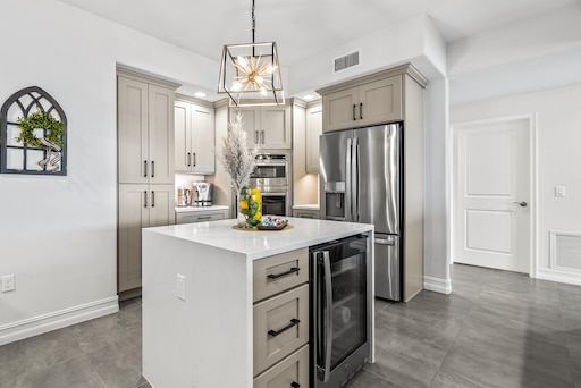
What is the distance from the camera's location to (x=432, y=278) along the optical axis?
3516 millimetres

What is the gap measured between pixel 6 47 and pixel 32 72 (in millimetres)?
212

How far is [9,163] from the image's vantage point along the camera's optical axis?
7.17ft

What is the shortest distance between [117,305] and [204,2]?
293 cm

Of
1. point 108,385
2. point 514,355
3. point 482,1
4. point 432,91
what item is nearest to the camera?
point 108,385

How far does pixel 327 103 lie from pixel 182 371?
311 cm

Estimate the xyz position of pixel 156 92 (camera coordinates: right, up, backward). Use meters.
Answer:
(-1.51, 1.13, -3.30)

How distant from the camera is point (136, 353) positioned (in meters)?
2.08

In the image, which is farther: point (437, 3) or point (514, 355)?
point (437, 3)

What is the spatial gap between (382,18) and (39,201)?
346 cm

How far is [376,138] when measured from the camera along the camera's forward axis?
323cm

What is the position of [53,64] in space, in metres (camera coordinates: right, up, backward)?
(-1.99, 1.09, -2.43)

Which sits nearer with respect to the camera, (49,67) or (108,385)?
(108,385)

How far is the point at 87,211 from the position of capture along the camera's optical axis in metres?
2.62

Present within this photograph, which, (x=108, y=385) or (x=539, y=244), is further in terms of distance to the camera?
(x=539, y=244)

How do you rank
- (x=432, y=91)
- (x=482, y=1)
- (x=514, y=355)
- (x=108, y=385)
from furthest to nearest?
(x=432, y=91) → (x=482, y=1) → (x=514, y=355) → (x=108, y=385)

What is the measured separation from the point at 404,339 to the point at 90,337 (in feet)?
8.08

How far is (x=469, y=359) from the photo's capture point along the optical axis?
6.94 feet

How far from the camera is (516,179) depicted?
424 cm

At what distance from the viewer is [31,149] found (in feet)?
7.53

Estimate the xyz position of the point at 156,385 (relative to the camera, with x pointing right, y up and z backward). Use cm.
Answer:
(-78, -111, -169)

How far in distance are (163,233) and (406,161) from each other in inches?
97.8

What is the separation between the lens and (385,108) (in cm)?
322
